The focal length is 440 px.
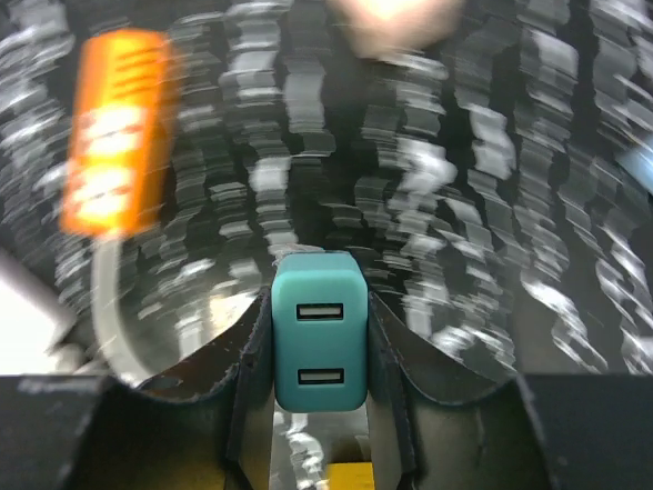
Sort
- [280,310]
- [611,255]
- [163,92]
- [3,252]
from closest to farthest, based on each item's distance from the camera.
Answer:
[280,310] < [611,255] < [163,92] < [3,252]

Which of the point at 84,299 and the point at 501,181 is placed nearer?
the point at 501,181

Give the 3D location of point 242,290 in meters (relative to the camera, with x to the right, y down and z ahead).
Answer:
(-0.069, 0.038, 0.360)

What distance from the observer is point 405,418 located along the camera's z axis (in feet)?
0.239

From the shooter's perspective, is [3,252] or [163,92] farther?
[3,252]

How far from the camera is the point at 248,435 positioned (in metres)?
0.092

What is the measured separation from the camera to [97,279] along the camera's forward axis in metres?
0.375

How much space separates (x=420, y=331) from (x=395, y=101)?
184 millimetres

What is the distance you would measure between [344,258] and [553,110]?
28.4 cm

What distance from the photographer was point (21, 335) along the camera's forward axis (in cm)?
34.8

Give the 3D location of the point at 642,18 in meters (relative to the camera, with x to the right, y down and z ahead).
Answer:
(0.241, -0.173, 0.329)

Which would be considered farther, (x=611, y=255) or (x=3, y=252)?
(x=3, y=252)

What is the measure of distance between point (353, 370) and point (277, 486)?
0.948 feet

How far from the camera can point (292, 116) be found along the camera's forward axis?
35.8 centimetres

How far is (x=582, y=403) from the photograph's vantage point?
0.033 m

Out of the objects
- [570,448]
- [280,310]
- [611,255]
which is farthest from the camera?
[611,255]

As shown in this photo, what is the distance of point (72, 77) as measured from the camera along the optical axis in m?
0.380

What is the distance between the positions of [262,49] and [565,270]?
0.987 ft

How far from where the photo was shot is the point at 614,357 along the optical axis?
32.7 centimetres

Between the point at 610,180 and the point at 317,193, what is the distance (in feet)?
0.741

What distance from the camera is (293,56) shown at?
14.11 inches

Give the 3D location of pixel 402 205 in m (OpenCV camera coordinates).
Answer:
(0.060, -0.032, 0.347)

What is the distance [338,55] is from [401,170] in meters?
0.108
